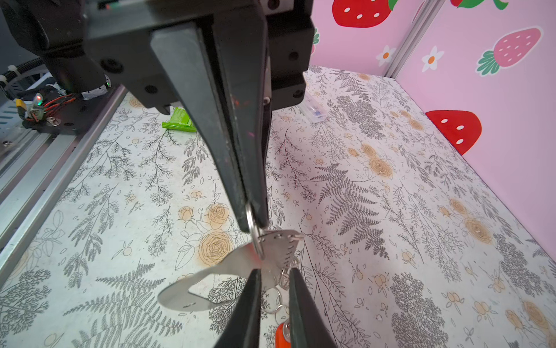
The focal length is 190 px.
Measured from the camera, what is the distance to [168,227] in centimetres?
23.1

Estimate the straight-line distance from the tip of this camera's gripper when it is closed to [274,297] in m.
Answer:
0.138

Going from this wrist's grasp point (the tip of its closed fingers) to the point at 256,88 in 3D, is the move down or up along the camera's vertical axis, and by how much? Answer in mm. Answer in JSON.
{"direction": "up", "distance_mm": 80}

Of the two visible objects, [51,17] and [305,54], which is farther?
[51,17]

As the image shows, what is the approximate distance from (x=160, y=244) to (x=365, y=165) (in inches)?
13.43

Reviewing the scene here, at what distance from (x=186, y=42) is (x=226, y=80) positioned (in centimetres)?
1.9

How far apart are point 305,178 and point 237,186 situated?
9.79 inches

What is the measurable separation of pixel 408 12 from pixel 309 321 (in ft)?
2.601

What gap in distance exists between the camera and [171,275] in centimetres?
20.2

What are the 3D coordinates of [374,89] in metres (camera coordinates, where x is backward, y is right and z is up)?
(-0.571, 0.294, 0.219)

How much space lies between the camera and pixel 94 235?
0.212m

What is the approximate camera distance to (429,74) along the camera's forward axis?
564 millimetres

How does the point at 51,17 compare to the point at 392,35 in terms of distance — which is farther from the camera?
the point at 392,35

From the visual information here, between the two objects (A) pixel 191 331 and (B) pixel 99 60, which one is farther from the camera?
(A) pixel 191 331

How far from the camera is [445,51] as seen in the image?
0.526m

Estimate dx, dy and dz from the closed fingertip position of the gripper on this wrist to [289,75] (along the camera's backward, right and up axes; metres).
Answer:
(-0.030, 0.011, 0.106)

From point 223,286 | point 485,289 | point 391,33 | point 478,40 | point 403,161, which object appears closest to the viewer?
point 223,286

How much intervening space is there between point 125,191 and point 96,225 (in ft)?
0.148

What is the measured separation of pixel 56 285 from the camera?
0.595ft

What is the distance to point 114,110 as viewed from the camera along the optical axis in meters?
0.328

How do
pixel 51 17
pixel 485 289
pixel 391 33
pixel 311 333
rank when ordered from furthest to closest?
1. pixel 391 33
2. pixel 485 289
3. pixel 51 17
4. pixel 311 333

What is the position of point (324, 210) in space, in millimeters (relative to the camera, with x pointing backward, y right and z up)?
(-286, 73, -57)

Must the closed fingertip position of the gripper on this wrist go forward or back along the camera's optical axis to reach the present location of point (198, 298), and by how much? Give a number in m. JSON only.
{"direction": "forward", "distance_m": 0.101}

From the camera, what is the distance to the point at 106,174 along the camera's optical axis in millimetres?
257

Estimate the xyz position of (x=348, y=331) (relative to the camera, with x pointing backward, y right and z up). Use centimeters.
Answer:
(-20.3, 7.8, -15.8)

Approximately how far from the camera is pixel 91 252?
0.661ft

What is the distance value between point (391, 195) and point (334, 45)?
0.501m
